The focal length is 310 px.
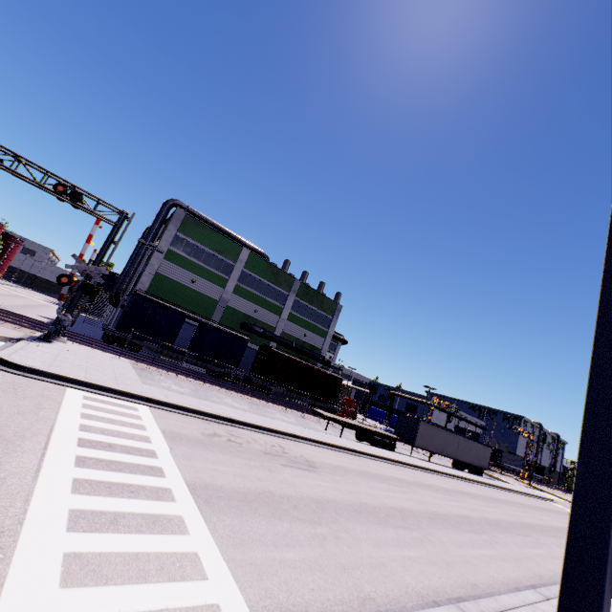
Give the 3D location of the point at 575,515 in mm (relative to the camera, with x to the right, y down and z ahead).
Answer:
(1576, 1229, 1792)

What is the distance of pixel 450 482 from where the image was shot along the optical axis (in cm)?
2320

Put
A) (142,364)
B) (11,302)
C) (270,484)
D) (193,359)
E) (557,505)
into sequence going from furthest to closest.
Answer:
(557,505)
(11,302)
(193,359)
(142,364)
(270,484)

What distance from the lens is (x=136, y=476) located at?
6.64 m

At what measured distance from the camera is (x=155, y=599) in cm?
383

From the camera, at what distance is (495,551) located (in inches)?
424

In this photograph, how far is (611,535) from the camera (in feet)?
5.48

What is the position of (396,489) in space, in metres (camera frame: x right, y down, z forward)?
(4.28, 8.66, 14.48)

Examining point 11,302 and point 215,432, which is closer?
point 215,432

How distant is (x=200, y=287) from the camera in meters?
33.4

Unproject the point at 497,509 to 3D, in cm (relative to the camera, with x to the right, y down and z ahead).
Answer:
(1208, 1280, 1928)

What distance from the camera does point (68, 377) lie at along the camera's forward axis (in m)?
11.5

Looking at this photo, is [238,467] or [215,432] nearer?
[238,467]

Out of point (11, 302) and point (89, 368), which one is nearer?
point (89, 368)

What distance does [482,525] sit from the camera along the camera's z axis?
45.0 ft

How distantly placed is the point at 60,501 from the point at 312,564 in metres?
4.54

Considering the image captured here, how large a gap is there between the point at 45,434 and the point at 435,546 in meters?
10.9

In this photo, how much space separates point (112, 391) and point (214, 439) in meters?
4.66

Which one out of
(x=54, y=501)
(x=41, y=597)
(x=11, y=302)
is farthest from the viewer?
(x=11, y=302)

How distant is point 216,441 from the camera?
1137cm

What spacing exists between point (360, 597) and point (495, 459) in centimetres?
7788

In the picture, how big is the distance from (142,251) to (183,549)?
102ft

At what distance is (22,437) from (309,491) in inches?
300
